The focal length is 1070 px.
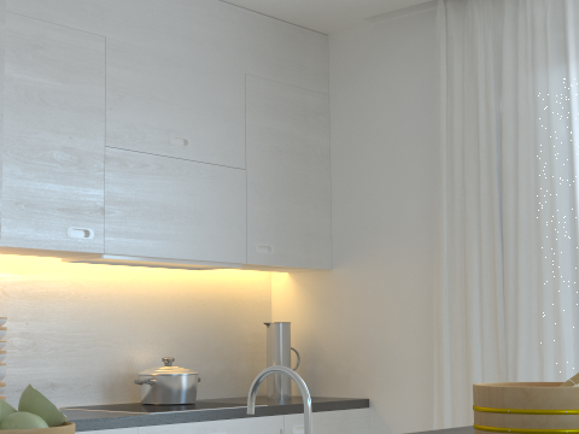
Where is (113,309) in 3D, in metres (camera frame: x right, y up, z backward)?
(-0.75, -0.40, -4.56)

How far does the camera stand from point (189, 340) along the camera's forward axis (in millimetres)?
4891

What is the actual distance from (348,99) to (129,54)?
1284mm

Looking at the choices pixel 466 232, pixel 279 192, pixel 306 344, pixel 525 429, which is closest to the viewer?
pixel 525 429

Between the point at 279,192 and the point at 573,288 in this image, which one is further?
the point at 279,192

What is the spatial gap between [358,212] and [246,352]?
873 millimetres

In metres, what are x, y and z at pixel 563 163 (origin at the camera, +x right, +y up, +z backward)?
(1.10, 0.22, -4.33)

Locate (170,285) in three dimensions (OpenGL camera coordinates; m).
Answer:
(-0.54, -0.31, -4.83)

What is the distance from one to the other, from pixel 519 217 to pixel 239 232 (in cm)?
118

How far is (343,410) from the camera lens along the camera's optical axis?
15.6ft

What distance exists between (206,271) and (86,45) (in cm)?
137

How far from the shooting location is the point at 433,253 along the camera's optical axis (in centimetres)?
474

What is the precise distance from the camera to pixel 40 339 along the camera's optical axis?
14.0 ft

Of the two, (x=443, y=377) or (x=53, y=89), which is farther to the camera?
(x=443, y=377)

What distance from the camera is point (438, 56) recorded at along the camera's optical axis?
4727mm

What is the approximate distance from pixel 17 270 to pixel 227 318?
3.99ft

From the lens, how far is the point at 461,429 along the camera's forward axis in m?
3.15

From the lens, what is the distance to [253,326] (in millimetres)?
5228

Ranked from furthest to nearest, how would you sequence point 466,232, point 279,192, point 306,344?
point 306,344 → point 279,192 → point 466,232

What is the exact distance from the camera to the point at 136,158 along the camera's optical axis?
422cm

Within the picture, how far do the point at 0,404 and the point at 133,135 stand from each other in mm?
2799

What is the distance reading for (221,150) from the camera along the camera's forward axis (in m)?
4.59

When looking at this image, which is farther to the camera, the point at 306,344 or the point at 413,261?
the point at 306,344
